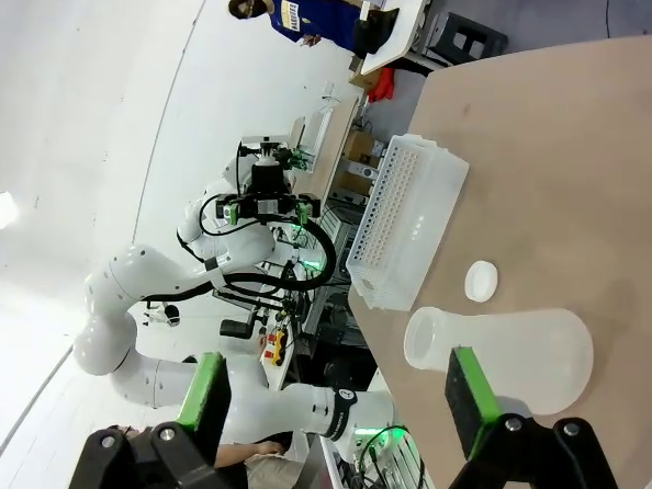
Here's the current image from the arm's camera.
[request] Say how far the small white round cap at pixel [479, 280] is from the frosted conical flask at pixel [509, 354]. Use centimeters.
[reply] 22.4 cm.
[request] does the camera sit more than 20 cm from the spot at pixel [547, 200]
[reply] Yes.
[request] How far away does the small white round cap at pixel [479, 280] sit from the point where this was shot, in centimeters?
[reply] 49.5 cm.
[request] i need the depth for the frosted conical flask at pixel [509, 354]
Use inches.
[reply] 11.1 in.
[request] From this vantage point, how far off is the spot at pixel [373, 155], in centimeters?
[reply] 404.2 cm.
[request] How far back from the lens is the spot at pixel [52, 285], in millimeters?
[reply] 3904 mm.
